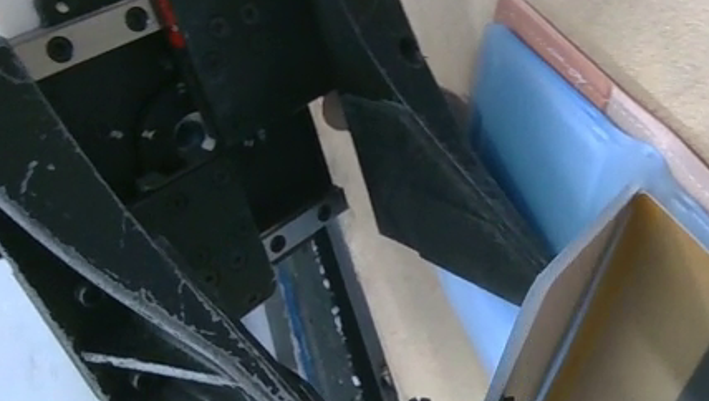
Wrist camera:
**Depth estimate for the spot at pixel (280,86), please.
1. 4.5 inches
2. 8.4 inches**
2

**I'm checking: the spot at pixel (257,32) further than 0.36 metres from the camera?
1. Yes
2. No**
2

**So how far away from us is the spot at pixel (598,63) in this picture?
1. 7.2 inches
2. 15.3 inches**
1

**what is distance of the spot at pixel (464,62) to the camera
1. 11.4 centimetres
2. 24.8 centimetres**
2

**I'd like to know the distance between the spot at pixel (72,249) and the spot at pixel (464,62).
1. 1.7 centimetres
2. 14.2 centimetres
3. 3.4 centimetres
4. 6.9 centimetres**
2

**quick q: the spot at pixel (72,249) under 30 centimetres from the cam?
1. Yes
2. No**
1

